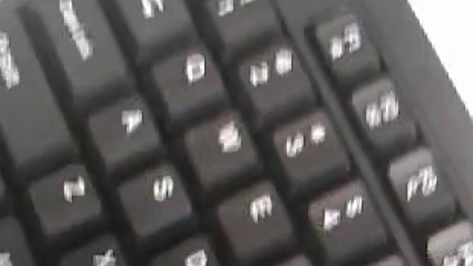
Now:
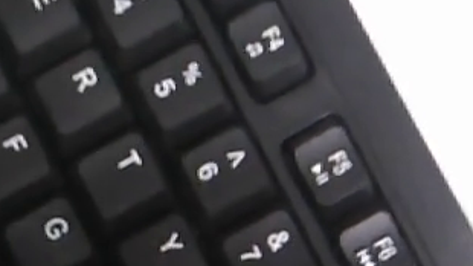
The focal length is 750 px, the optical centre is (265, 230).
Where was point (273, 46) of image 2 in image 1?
[472, 262]
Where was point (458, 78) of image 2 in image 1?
out of view
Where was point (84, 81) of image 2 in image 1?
out of view
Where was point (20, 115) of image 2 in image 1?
out of view
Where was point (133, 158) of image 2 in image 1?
out of view
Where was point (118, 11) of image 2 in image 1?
[329, 222]
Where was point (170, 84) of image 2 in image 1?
out of view
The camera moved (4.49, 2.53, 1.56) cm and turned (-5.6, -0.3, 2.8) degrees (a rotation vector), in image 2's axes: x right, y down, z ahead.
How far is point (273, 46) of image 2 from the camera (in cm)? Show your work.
Match in image 1: (472, 262)
Lens distortion: small
Corrected for the turn = (472, 262) rotated by (5.6, 0.3, -2.8) degrees = (476, 178)
Disparity in x = 476 - 273 = 203 px
Pixels from centre = 476 - 265 = 211 px
Depth = (focal length * move right - pixels from centre * move ahead) / disparity = (750 * 4.49 - 211 * 1.56) / 203 = (3367.5 - 329.16) / 203 = 3038.34 / 203 = 15.0 cm
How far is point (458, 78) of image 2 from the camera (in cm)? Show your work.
Match in image 1: out of view, so can't triangulate
Estimated depth: about 17.3 cm
